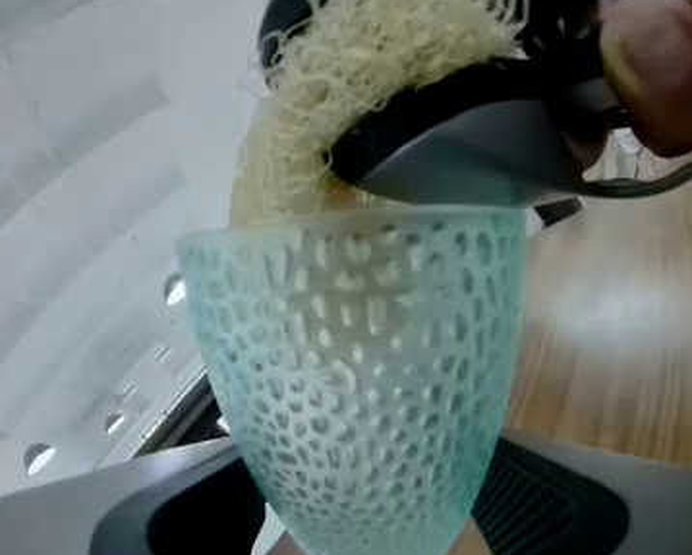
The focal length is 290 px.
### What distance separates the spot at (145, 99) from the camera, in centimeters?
238.6 centimeters

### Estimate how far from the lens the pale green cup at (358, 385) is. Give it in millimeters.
62 millimeters

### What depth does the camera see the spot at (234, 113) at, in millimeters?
2260 millimeters

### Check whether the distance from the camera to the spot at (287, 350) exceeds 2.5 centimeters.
yes

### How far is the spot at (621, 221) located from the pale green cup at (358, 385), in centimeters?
50.5 centimeters

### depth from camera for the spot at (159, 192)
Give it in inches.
127.2 inches

